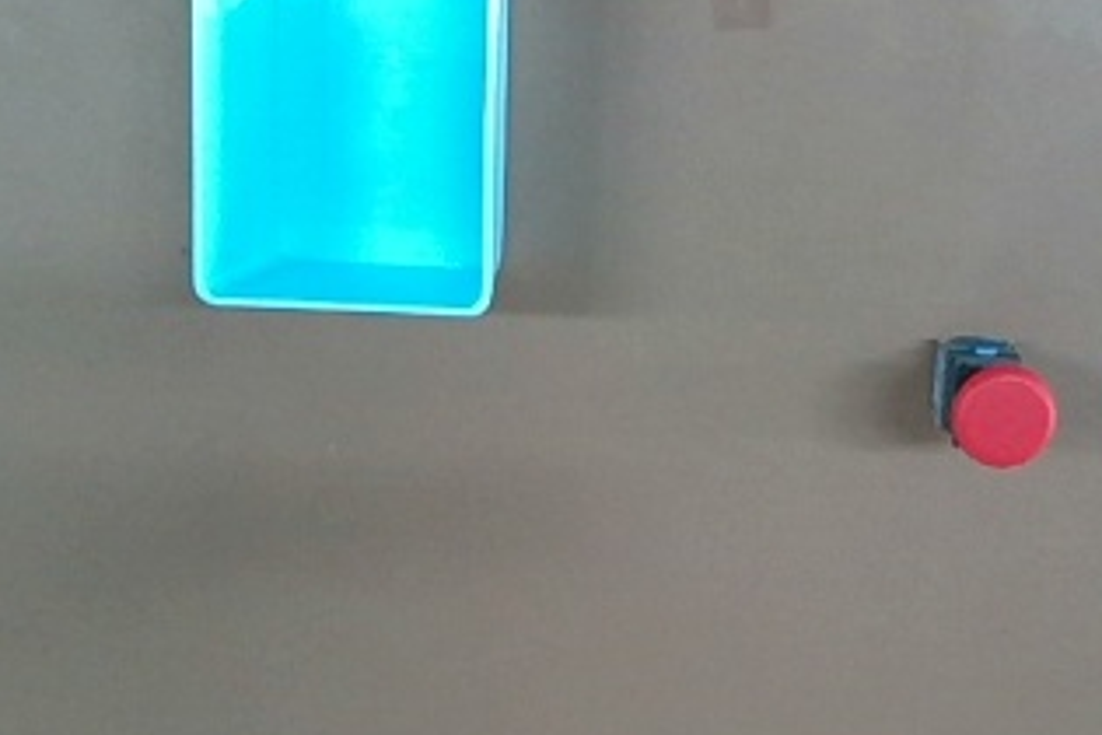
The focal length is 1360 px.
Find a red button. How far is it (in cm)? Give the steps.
Location: (1005, 404)
Edges: (949, 416), (1054, 416)
Size in pixels = 1054 - 949 = 105 px
Actual size ≈ 3.9 cm
Depth = focal length · actual size / size in pixels = 1360 · 3.9 / 105 = 50.5 cm
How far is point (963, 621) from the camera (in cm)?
59.0
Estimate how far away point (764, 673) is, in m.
0.59
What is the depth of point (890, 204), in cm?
56.3
